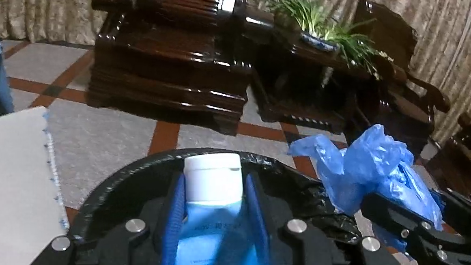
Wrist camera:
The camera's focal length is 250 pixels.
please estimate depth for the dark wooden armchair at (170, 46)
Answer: 116.3 cm.
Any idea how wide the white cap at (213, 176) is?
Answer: 2.5 cm.
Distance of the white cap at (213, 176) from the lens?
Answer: 10.7 cm.
